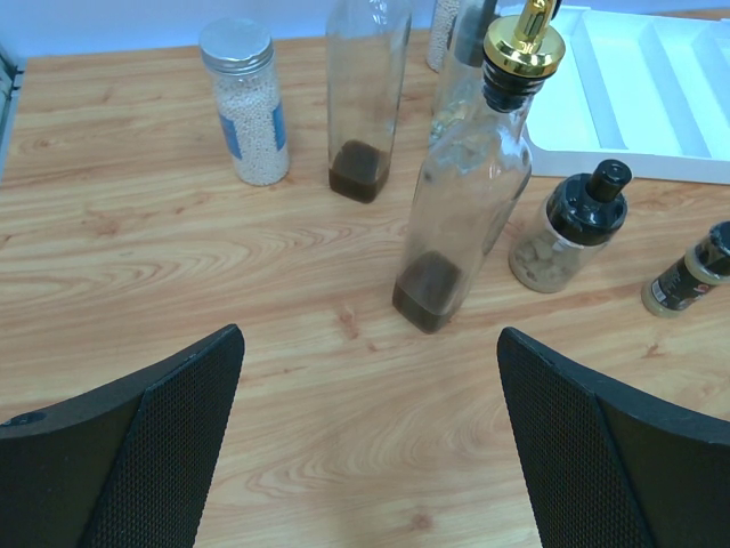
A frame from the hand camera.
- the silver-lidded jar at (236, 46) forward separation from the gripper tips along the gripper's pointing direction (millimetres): 287
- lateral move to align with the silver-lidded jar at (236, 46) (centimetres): 10.9 to the left
